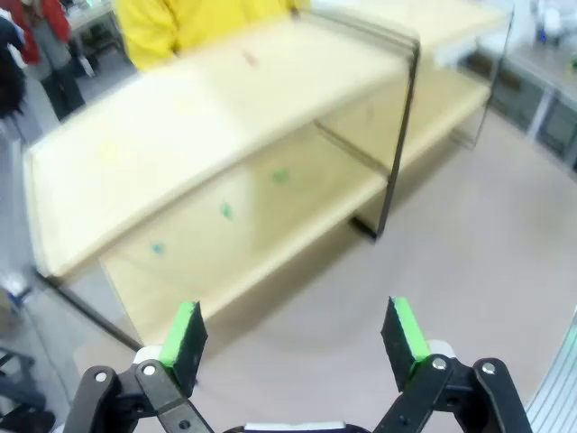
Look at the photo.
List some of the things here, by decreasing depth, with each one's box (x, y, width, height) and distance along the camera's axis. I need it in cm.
wooden shelf: [321, 63, 169, 108], 57.3 cm
wooden shelf: [102, 127, 284, 218], 41.7 cm
wooden shelf: [324, 0, 186, 53], 37.8 cm
wooden shelf: [25, 19, 379, 259], 26.2 cm

